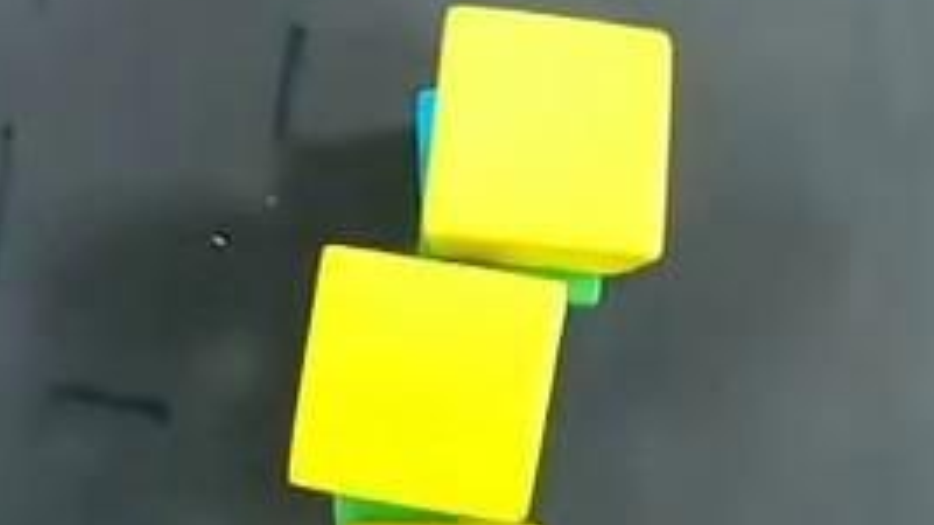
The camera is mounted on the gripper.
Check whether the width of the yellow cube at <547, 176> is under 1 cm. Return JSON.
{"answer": false}
